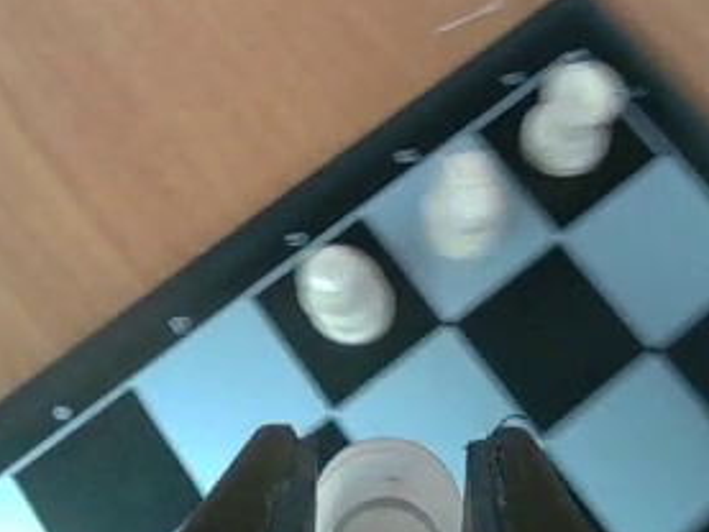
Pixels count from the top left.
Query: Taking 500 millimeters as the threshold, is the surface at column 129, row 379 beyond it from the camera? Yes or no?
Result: no
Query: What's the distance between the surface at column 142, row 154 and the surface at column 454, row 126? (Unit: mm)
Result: Roughly 81 millimeters.
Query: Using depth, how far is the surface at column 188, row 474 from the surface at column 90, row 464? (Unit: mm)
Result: Around 22 millimeters, point to point.
